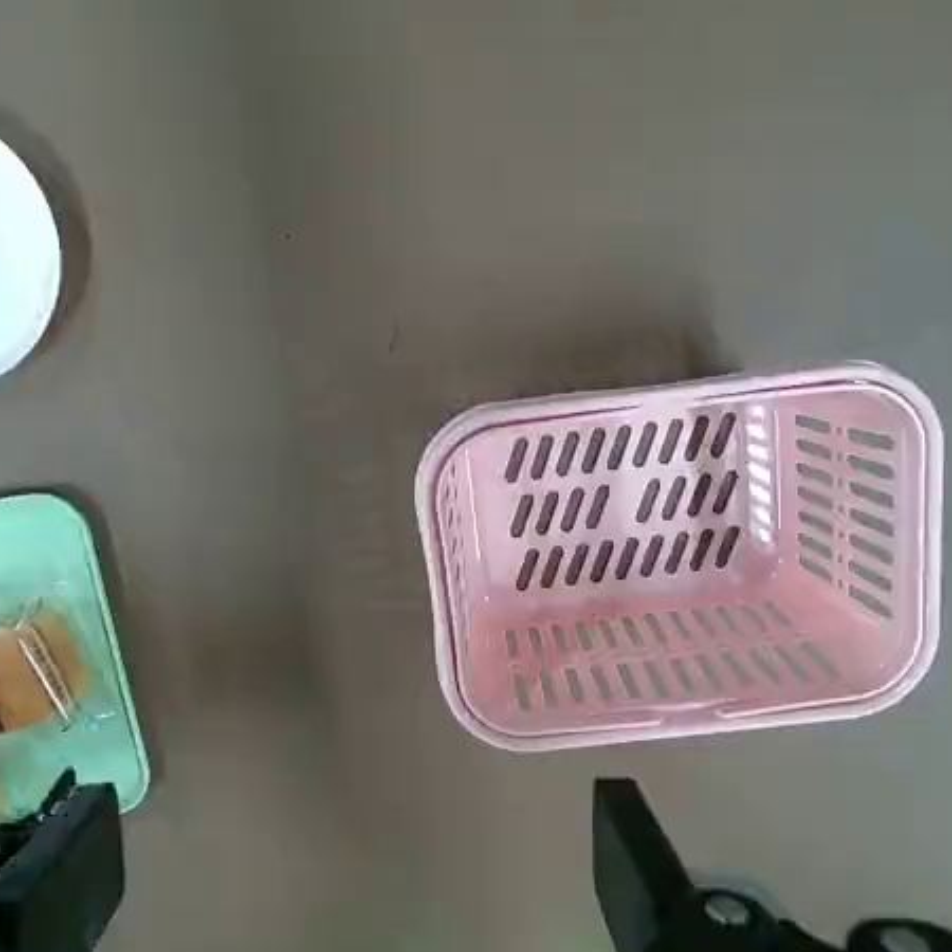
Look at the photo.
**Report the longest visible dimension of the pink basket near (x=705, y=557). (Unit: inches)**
10.8in

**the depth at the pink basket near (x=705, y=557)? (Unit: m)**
0.593m

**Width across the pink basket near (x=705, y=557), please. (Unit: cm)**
19.5cm

